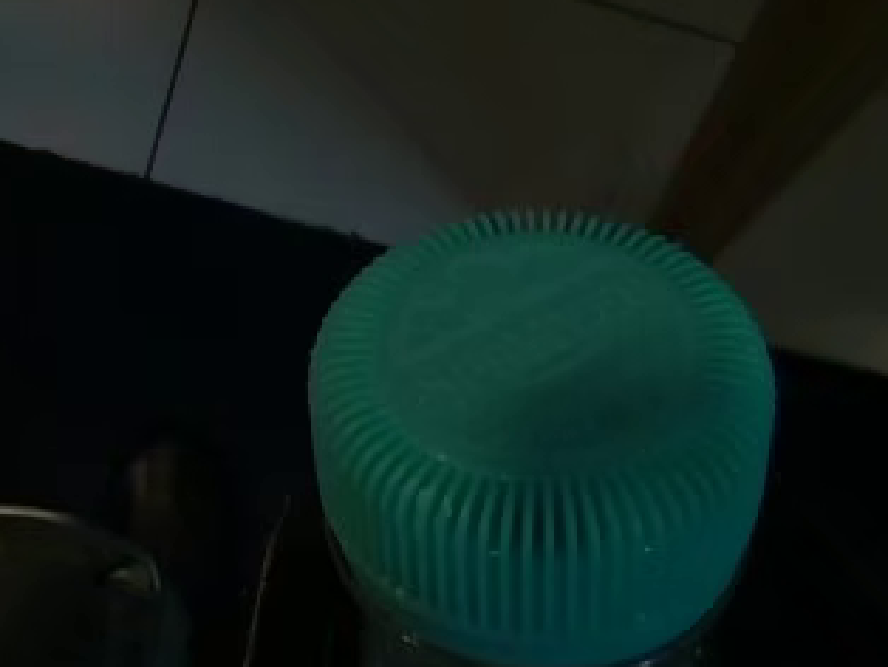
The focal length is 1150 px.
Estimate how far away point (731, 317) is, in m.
0.07
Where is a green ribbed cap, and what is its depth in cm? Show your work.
Location: (547, 394)
Opposite edges: (315, 442), (767, 442)
Size in the image = 767 - 315 = 452 px
Physical size: about 2.8 cm
Depth = focal length * physical size / size in the image = 1150 * 2.8 / 452 = 7.1 cm
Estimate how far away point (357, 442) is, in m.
0.07
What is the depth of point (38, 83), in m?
0.62
